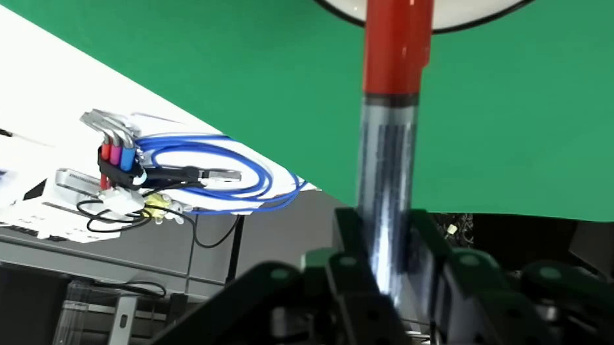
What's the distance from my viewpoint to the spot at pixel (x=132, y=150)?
That's 57.6 centimeters.
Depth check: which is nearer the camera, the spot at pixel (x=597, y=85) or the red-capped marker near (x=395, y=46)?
The red-capped marker near (x=395, y=46) is closer to the camera.
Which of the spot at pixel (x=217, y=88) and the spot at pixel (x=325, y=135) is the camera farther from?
the spot at pixel (x=325, y=135)
